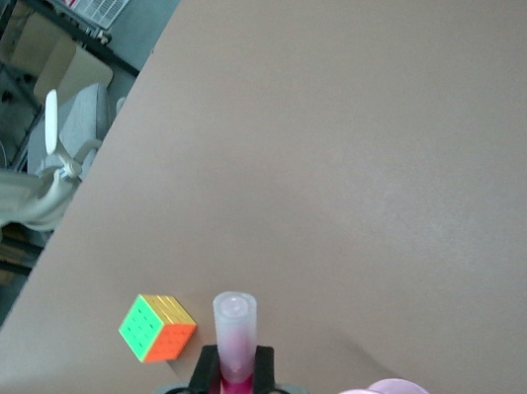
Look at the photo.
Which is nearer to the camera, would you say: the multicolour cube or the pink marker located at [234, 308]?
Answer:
pink marker
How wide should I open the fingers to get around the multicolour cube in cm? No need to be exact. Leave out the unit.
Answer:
8
